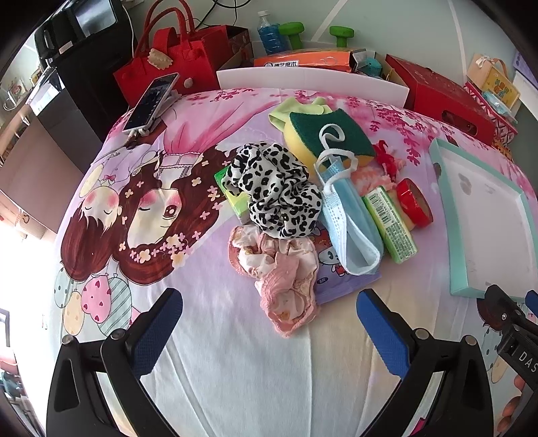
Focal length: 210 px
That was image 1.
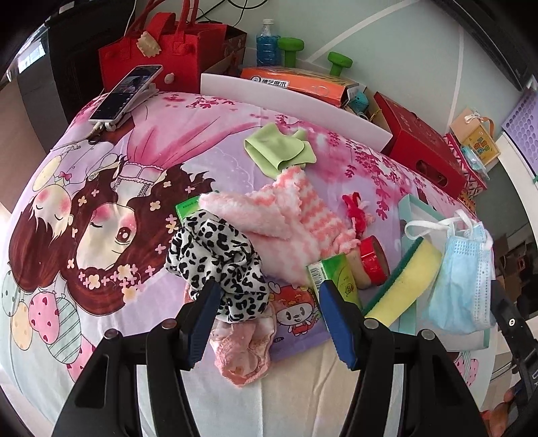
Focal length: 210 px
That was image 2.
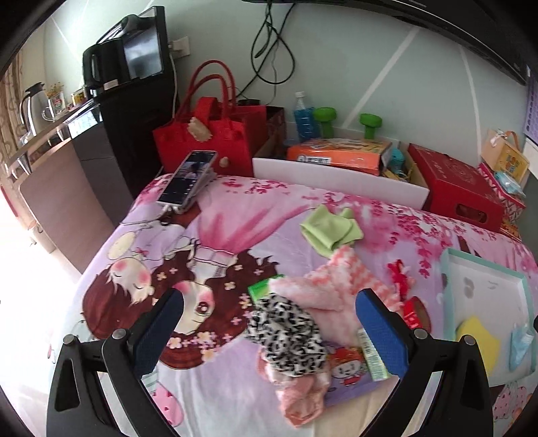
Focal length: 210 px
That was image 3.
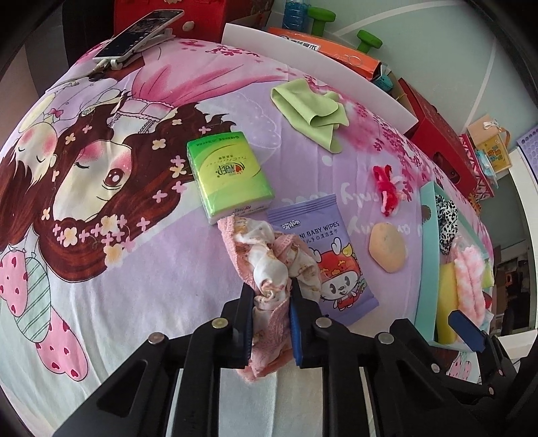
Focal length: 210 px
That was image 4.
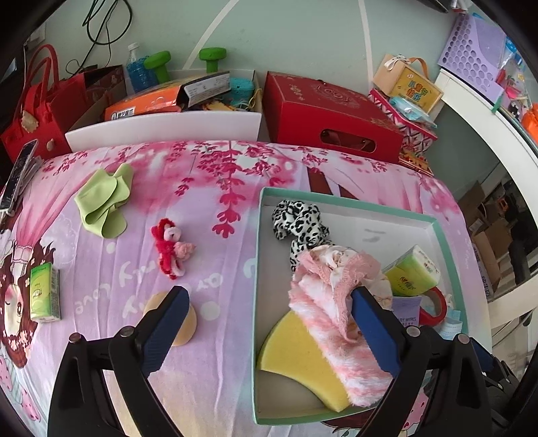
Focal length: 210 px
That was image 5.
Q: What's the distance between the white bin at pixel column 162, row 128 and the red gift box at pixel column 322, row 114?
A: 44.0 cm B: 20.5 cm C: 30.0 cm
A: C
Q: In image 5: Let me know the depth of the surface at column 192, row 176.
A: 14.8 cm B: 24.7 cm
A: B
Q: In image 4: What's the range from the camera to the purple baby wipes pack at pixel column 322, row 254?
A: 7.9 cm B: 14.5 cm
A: B
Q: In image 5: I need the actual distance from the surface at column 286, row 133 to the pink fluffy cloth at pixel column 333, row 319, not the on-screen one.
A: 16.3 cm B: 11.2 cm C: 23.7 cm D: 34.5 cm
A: D
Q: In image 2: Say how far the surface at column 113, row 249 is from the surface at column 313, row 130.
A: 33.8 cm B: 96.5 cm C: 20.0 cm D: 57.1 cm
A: A
